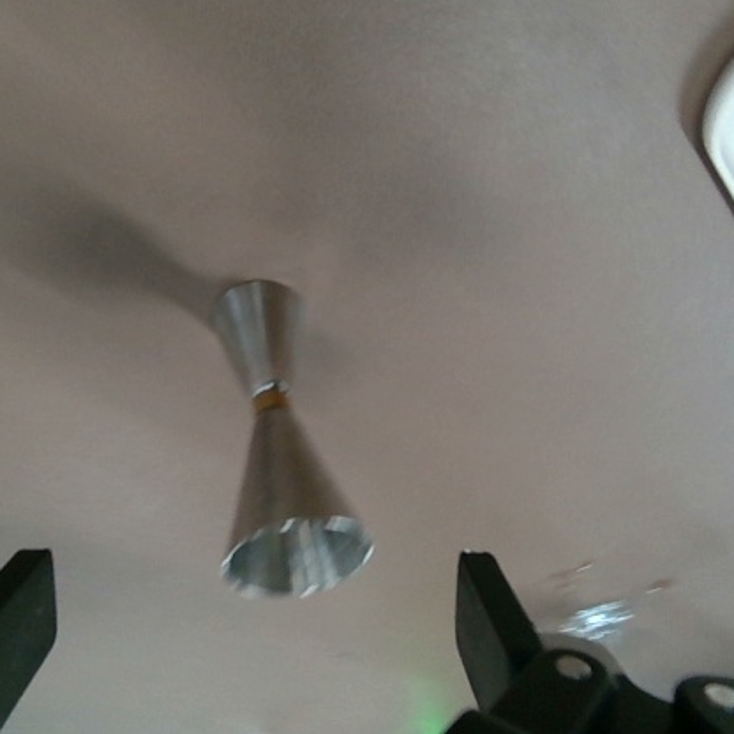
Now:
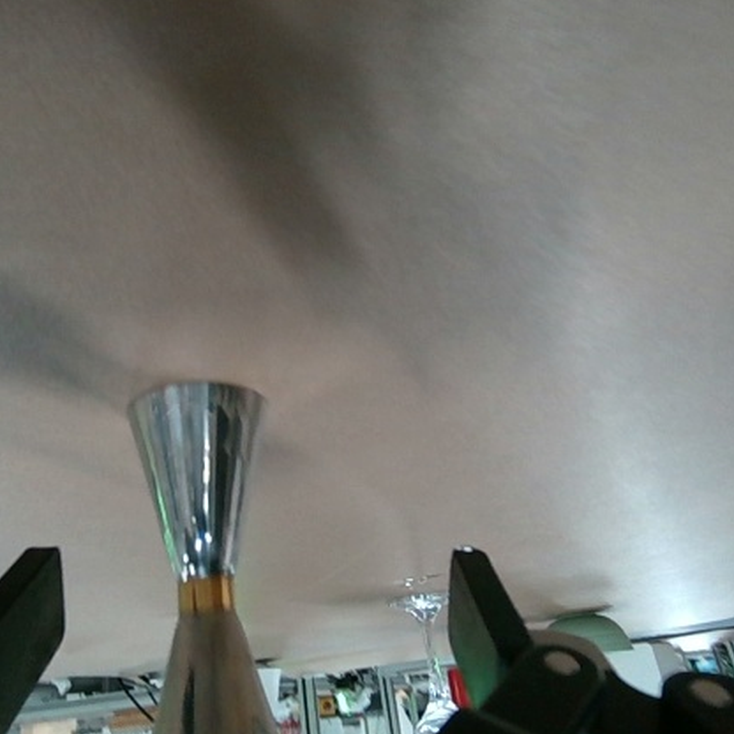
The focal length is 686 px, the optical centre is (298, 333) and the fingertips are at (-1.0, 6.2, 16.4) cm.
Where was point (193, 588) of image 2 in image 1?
[259, 398]
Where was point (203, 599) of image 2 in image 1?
[267, 402]
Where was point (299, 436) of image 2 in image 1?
[339, 330]
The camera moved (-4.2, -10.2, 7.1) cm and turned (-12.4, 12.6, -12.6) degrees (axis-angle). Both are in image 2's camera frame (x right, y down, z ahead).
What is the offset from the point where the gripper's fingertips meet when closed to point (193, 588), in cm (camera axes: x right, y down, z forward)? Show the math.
In image 1: (259, 398)
Lens distortion: small
With the camera's turn undone = (259, 398) rotated by (12.4, -12.6, 12.6) degrees = (106, 221)
Disparity in y = 221 - 588 = -367 px
Pixels from centre = 221 - 333 = -112 px
Depth = (focal length · move down - pixels from centre · move ahead) / disparity = (686 · (-10.2) - (-112) · 7.1) / (-367) = (-6997.2 - (-795.2)) / (-367) = -6202 / (-367) = 16.9 cm
Right of the camera = (x - centre x) · depth / focal length = (193 - 298) · 16.9 / 686 = -2.6 cm
Down from the camera = (y - centre y) · depth / focal length = (588 - 333) · 16.9 / 686 = 6.3 cm
From the fingertips = (right, down, depth) - fingertips = (-2.6, 6.3, 16.9) - (-1.0, 6.2, 16.4) = (-1.6, 0.1, 0.5) cm
Would closing now pinch that exact spot? yes
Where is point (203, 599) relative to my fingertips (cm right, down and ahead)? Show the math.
In image 1: (267, 402)
Lens distortion: small
With the camera's turn undone = (267, 402) rotated by (12.4, -12.6, 12.6) degrees = (114, 227)
Disparity in y = 227 - 599 = -372 px
Pixels from centre = 227 - 333 = -106 px
Depth = (focal length · move down - pixels from centre · move ahead) / disparity = (686 · (-10.2) - (-106) · 7.1) / (-372) = (-6997.2 - (-752.6)) / (-372) = -6244.6 / (-372) = 16.8 cm
Right of the camera = (x - centre x) · depth / focal length = (203 - 298) · 16.8 / 686 = -2.3 cm
Down from the camera = (y - centre y) · depth / focal length = (599 - 333) · 16.8 / 686 = 6.5 cm
From the fingertips = (right, down, depth) - fingertips = (-2.3, 6.5, 16.8) - (-1.0, 6.2, 16.4) = (-1.3, 0.3, 0.4) cm
Would closing now pinch that exact spot? yes
